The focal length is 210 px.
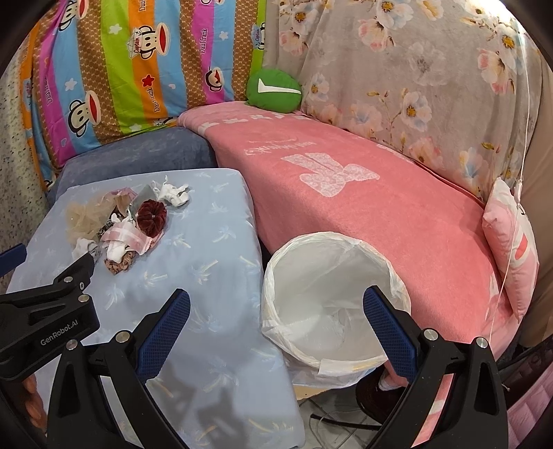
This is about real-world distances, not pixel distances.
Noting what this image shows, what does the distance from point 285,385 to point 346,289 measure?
0.925 feet

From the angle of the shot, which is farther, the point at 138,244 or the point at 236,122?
the point at 236,122

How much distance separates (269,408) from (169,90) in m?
1.252

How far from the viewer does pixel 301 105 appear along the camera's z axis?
117.2cm

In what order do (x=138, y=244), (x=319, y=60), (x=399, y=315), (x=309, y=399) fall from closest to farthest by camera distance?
(x=399, y=315)
(x=138, y=244)
(x=309, y=399)
(x=319, y=60)

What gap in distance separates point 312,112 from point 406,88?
23.89 inches

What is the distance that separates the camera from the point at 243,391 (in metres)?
0.206

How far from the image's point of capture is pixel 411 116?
0.693 metres

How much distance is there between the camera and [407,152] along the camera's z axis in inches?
31.81

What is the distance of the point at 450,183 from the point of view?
669mm

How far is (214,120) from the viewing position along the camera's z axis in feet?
2.859

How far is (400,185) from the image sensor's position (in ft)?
1.912

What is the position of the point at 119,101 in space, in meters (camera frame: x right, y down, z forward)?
(-0.755, -0.625, 0.657)

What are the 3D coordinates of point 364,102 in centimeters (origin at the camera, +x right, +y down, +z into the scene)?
(41.9, -63.2, 84.4)

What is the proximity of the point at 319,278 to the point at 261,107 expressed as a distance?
1.113 metres

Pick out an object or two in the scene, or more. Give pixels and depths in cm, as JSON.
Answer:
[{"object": "pink blanket", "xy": [363, 193], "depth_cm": 51.0}, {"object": "green cushion", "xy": [273, 92], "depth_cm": 108.6}, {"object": "white-lined bin", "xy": [328, 297], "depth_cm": 49.7}]

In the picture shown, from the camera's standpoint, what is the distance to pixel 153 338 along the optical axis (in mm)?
68

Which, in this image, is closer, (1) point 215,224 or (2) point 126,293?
(2) point 126,293
